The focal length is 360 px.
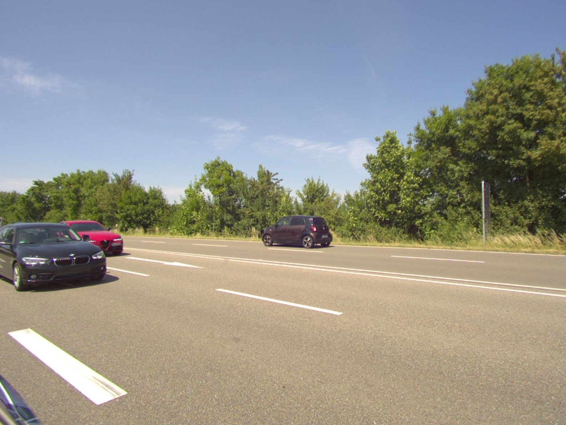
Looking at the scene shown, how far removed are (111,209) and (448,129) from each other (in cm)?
3894

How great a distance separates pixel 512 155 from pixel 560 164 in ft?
7.17

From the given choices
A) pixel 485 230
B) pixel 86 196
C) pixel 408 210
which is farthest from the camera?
pixel 86 196

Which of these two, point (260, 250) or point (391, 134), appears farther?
point (391, 134)

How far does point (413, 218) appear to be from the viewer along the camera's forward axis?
21.2m

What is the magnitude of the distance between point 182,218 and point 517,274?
98.4ft

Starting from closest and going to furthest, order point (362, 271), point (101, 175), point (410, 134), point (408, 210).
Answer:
1. point (362, 271)
2. point (408, 210)
3. point (410, 134)
4. point (101, 175)

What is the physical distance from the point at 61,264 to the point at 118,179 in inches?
1548

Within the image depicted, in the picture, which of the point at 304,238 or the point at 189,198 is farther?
the point at 189,198

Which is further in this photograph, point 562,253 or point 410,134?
point 410,134

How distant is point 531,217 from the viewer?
669 inches

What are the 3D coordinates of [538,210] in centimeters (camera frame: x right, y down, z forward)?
(1203, -9, 1669)

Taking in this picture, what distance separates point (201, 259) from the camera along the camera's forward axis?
1319cm

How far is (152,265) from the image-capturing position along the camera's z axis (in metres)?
11.7

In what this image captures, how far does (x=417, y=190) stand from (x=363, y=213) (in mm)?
3964

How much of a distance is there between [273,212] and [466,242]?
47.6 feet

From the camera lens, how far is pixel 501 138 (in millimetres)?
16610

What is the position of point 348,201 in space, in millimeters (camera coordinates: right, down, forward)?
(4788, -742, 25958)

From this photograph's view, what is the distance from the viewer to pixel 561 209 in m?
17.4

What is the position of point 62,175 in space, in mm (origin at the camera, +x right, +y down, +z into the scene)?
(-37212, -6033, 60575)

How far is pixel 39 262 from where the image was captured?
840 cm

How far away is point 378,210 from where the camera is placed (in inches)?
892

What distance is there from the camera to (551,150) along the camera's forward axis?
14.7 meters
